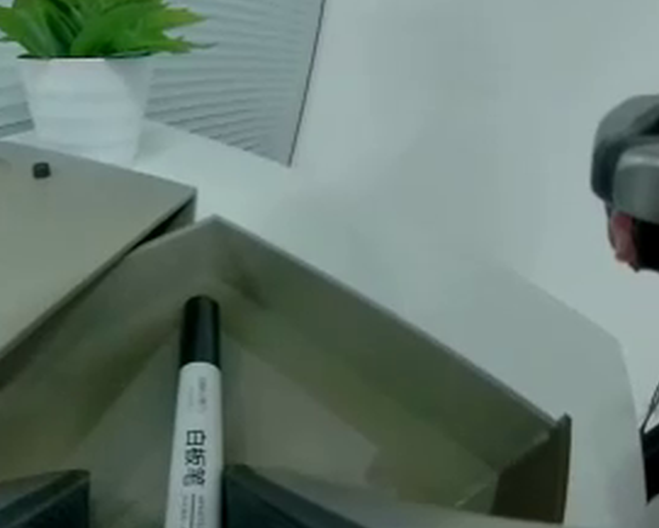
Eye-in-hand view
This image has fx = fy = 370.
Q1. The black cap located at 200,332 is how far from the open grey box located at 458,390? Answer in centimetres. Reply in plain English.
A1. The Euclidean distance from the open grey box located at 458,390 to the black cap located at 200,332 measures 10.7 cm.

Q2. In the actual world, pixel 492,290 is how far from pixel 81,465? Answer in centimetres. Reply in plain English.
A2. The Euclidean distance from pixel 492,290 to pixel 81,465 measures 29.2 cm.

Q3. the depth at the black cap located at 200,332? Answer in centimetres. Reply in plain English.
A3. By my estimate, the black cap located at 200,332 is 13.9 cm from the camera.

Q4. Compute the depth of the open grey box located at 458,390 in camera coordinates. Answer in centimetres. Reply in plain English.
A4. In this image, the depth of the open grey box located at 458,390 is roughly 15.2 cm.

